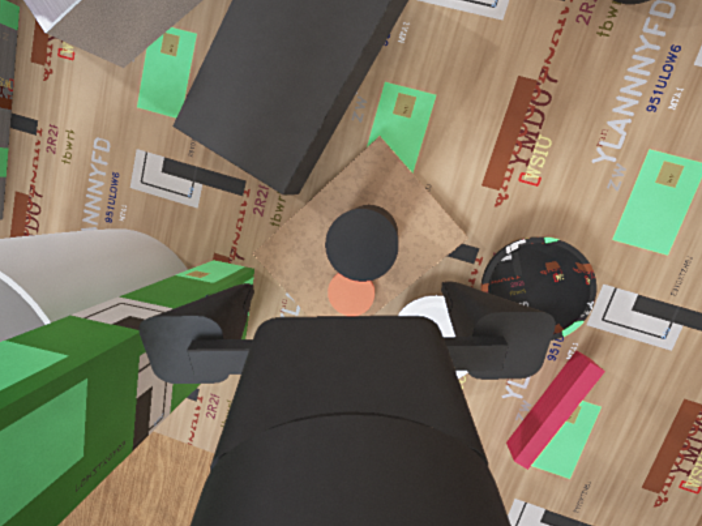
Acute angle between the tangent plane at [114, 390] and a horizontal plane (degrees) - 90°
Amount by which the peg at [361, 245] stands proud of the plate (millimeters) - 61 millimetres
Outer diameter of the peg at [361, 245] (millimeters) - 43 millimetres
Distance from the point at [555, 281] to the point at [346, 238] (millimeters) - 165 millimetres
